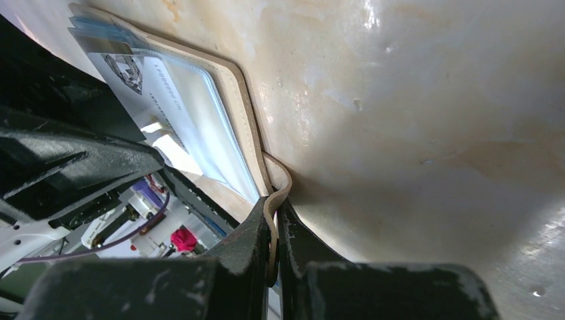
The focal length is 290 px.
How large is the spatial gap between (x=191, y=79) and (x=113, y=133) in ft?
0.27

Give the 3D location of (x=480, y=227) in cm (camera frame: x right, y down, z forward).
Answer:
(4.6, 1.5, 6.7)

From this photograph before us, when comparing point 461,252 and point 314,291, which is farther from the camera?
point 461,252

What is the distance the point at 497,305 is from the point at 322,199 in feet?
0.21

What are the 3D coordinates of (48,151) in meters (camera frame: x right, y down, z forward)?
(-0.119, -0.005, 0.144)

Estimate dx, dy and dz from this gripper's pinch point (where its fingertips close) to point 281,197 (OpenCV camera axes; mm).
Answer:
(3, -6, -26)

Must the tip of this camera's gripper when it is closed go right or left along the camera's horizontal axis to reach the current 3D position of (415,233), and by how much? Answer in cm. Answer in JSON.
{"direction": "right", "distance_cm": 4.4}

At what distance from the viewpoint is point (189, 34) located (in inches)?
4.12

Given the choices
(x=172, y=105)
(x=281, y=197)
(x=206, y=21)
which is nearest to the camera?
(x=206, y=21)

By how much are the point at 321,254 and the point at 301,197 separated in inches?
2.07

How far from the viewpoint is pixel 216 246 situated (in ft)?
0.28

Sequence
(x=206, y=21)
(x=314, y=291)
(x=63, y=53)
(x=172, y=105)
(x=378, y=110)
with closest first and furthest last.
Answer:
1. (x=314, y=291)
2. (x=378, y=110)
3. (x=206, y=21)
4. (x=172, y=105)
5. (x=63, y=53)

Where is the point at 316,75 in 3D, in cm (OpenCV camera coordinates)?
(0.9, -2.2, 7.3)

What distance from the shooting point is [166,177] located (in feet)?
1.41

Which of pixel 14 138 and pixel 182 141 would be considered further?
pixel 182 141

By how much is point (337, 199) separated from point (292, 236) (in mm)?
25

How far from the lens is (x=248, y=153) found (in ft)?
0.41

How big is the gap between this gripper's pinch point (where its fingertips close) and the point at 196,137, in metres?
0.05

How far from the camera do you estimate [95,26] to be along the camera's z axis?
0.15 meters

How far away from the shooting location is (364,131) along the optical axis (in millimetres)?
74

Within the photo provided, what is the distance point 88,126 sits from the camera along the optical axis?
0.16 meters

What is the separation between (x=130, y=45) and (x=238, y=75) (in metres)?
0.07

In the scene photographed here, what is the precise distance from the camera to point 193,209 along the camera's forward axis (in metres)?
0.43

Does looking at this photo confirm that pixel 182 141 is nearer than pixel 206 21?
No

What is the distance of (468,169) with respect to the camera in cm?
5.9

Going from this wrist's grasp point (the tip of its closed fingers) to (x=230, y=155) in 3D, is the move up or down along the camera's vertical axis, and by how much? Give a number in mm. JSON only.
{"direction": "up", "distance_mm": 24}

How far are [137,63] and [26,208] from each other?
0.10 meters
